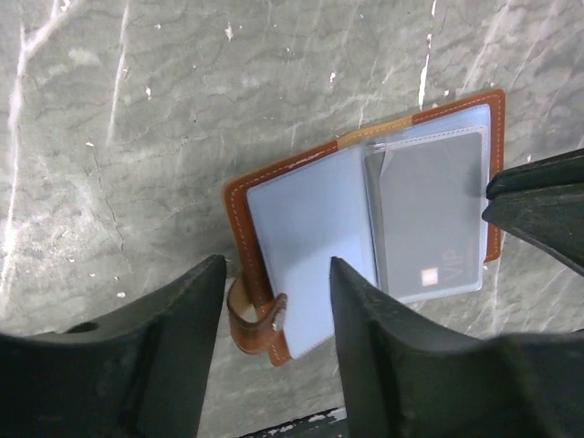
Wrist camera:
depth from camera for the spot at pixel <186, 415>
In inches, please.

4.0 inches

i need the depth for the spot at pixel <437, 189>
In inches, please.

6.8 inches

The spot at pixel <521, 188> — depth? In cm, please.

16.2 centimetres

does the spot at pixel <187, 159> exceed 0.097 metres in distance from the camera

yep

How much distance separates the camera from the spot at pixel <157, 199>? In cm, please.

15.1 centimetres

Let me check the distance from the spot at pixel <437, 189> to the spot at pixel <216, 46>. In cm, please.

11.8 centimetres

